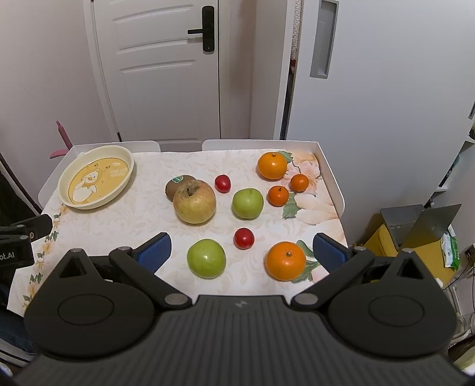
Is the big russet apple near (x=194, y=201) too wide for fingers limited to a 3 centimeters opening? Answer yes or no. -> yes
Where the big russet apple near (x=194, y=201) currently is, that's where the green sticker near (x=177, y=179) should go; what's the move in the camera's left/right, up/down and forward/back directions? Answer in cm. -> 4.6 centimeters right, 3.4 centimeters down, 6.3 centimeters back
